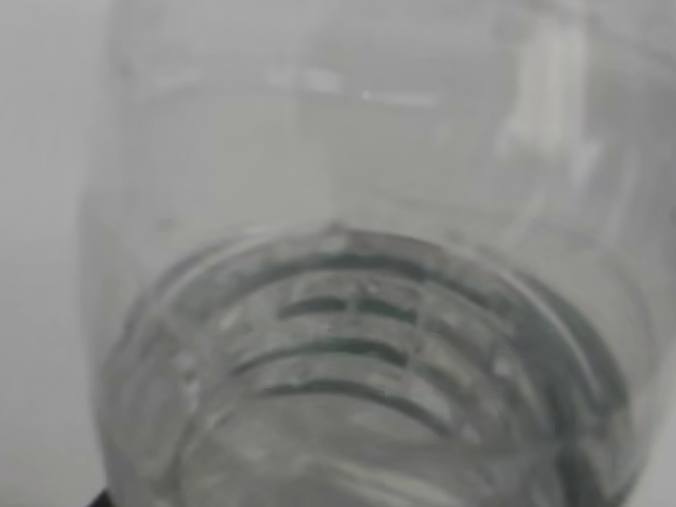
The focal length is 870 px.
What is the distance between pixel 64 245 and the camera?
263 millimetres

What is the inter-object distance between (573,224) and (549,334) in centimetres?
6.4

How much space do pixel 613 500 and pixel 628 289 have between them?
0.089 meters

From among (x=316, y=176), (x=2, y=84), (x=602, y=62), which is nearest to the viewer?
(x=316, y=176)

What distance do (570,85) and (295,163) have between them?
142 millimetres

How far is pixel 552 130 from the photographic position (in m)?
0.353

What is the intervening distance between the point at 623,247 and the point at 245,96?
0.522 feet

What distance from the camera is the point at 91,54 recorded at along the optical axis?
1.229 ft

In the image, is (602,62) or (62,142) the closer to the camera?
(62,142)

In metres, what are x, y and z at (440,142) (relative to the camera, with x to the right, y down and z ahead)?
(0.040, -0.043, 0.339)

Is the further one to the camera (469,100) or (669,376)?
(469,100)

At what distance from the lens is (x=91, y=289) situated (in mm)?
247

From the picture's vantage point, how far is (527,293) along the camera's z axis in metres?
0.261

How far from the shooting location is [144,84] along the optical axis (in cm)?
35.4

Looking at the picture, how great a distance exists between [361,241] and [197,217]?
0.176 feet

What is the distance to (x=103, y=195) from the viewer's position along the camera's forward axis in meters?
0.287

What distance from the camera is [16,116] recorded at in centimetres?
32.6

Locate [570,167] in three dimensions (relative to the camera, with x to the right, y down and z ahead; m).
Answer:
(0.087, -0.032, 0.330)

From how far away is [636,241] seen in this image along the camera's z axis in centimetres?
29.0

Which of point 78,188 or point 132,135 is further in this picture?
point 132,135

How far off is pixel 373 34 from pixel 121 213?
174 mm

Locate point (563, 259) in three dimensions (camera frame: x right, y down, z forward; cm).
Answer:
(7.2, 0.2, 28.0)

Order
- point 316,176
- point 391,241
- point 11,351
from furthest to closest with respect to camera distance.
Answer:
point 316,176, point 391,241, point 11,351
